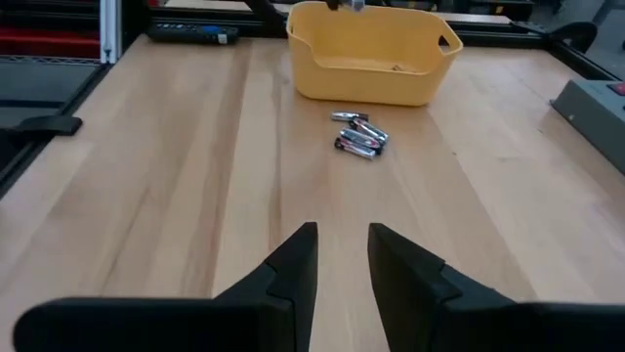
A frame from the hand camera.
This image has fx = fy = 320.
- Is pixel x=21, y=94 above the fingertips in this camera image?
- Yes.
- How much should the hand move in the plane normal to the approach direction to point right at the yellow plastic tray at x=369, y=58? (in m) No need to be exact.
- Right by 0.07 meters, then up by 0.06 meters.
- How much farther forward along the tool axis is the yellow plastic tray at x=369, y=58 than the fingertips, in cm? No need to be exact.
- ~41 centimeters.
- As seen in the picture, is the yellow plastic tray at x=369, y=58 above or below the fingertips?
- Above.
